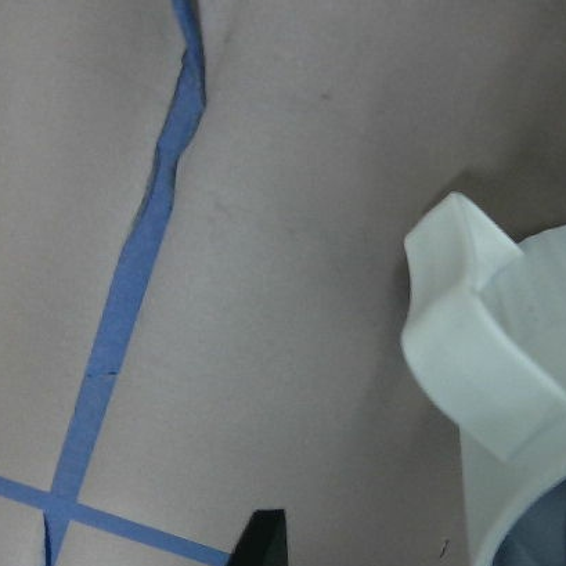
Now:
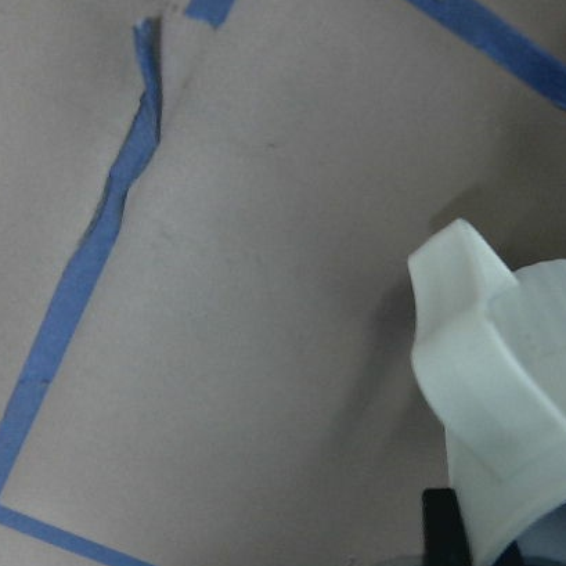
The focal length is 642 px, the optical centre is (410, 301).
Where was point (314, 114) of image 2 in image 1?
[369, 56]
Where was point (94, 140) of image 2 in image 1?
[139, 110]
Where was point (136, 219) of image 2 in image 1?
[189, 192]
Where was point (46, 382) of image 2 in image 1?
[113, 374]
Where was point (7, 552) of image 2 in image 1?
[92, 552]
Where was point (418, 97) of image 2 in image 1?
[482, 24]
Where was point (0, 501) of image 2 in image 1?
[80, 500]
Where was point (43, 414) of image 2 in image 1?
[114, 408]
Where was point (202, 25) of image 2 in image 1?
out of view
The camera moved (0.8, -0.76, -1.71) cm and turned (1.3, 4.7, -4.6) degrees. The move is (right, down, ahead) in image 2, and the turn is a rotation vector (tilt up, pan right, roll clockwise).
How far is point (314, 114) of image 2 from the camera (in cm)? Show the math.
Same point in image 1: (369, 56)
Lens distortion: small
Without the rotation = (369, 56) rotated by (-1.3, -4.7, 4.6) degrees = (336, 66)
Parallax in y = 66 − 114 = -48 px
Pixels from centre = 66 − 301 = -235 px
Depth = (focal length × move down − pixels from centre × move ahead) / parallax = (642 × (-0.76) − (-235) × (-1.71)) / (-48) = (-487.92 − 401.85) / (-48) = -889.77 / (-48) = 18.5 cm
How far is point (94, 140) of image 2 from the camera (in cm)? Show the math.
Same point in image 1: (139, 110)
Lens distortion: small
Without the rotation = (139, 110) rotated by (-1.3, -4.7, 4.6) degrees = (93, 95)
Parallax in y = 95 − 140 = -45 px
Pixels from centre = 95 − 301 = -206 px
Depth = (focal length × move down − pixels from centre × move ahead) / parallax = (642 × (-0.76) − (-206) × (-1.71)) / (-45) = (-487.92 − 352.26) / (-45) = -840.18 / (-45) = 18.7 cm
